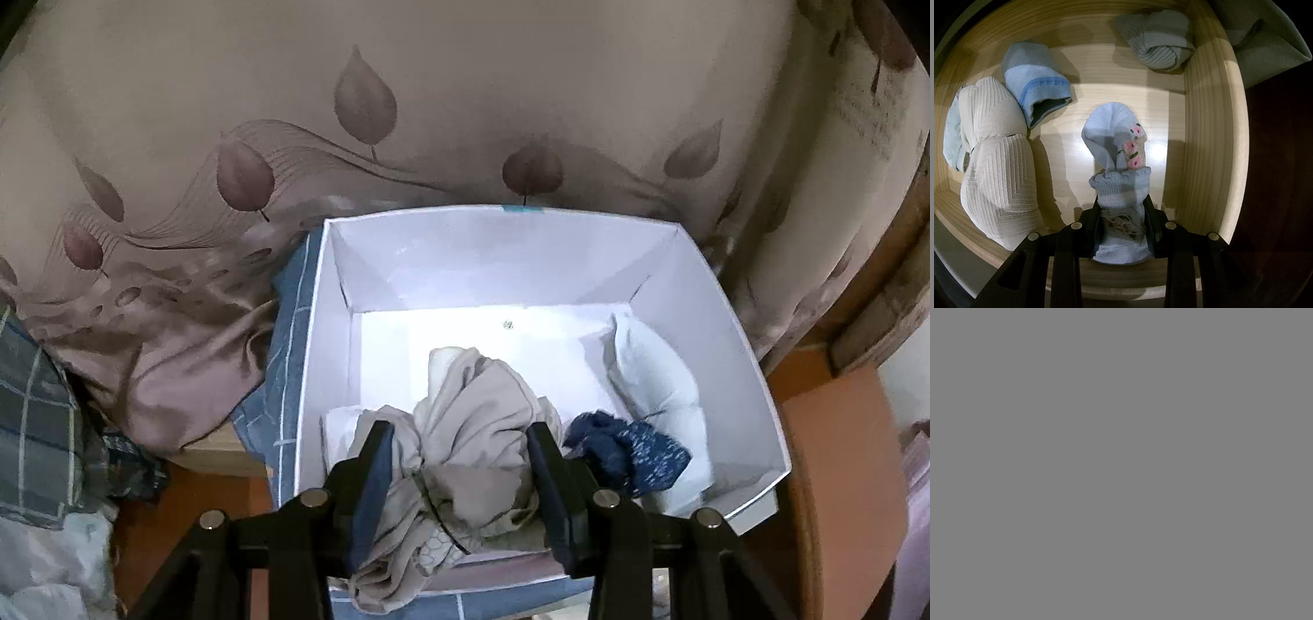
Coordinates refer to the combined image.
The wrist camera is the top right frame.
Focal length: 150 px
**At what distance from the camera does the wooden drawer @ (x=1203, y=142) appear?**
10.9 centimeters

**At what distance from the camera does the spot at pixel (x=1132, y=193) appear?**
9.6 centimeters

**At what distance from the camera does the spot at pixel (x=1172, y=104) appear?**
14.7 centimeters

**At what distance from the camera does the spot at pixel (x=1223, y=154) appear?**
8.2 centimeters

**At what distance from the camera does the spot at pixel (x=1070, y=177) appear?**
14.7 centimeters

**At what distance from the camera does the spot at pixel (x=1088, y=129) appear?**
12.4 centimeters

